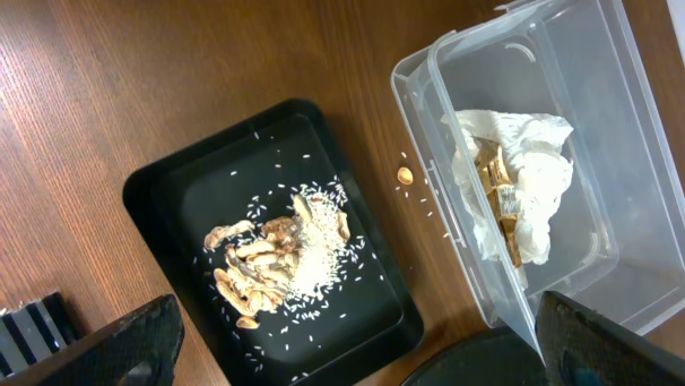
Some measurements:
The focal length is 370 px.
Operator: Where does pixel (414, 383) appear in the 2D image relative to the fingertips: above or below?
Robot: below
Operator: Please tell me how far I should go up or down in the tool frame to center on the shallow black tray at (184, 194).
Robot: down: 9.2 cm
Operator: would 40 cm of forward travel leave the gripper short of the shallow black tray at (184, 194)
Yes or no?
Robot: no
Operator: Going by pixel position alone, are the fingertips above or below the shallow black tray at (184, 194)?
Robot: below
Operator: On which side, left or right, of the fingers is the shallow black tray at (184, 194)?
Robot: left
